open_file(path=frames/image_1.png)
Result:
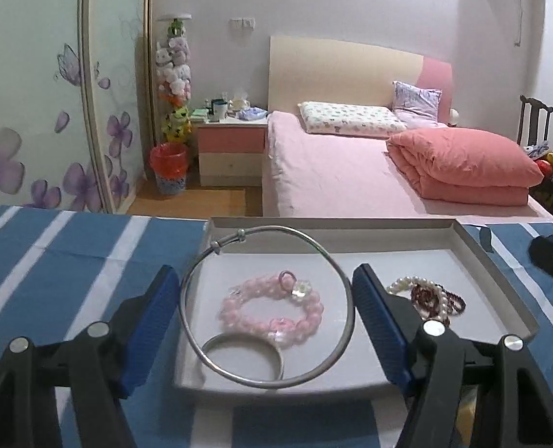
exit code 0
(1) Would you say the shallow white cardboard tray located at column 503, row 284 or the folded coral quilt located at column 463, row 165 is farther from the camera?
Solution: folded coral quilt
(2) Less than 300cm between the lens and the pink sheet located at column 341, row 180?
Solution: Yep.
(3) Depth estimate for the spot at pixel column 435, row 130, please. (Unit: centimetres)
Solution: 123
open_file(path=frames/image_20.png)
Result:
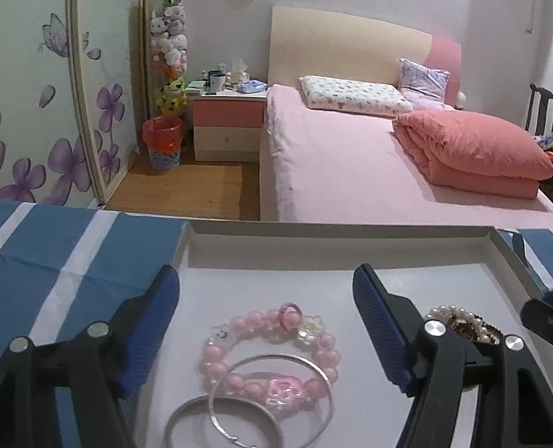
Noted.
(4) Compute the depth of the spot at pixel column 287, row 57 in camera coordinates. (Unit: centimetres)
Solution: 173
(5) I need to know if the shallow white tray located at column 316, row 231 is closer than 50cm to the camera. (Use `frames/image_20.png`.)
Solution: Yep.
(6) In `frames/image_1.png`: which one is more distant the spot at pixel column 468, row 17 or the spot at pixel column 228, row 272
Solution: spot at pixel column 468, row 17
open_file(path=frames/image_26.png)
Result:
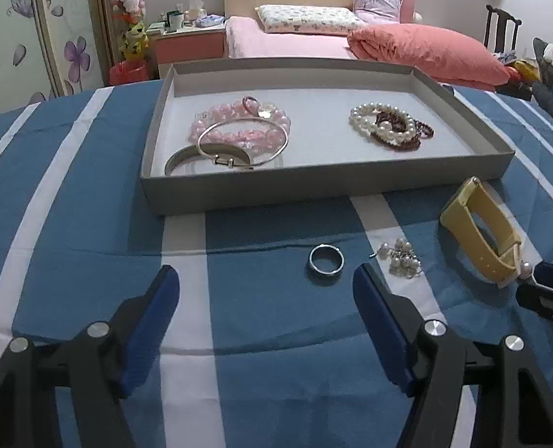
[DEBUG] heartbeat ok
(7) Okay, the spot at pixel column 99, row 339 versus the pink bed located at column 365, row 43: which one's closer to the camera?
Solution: spot at pixel column 99, row 339
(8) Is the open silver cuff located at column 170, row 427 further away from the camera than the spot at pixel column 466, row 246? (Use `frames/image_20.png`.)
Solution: Nope.
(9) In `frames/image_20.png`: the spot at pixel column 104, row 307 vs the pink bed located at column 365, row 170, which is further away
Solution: pink bed located at column 365, row 170
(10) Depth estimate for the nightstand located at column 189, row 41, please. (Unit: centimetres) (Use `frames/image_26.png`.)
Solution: 153
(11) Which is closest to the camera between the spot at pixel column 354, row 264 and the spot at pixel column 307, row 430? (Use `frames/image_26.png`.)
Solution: spot at pixel column 307, row 430
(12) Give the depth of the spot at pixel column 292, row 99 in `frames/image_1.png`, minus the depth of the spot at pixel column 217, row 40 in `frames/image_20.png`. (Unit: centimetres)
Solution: 28
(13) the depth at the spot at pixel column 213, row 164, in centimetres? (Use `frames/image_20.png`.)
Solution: 188
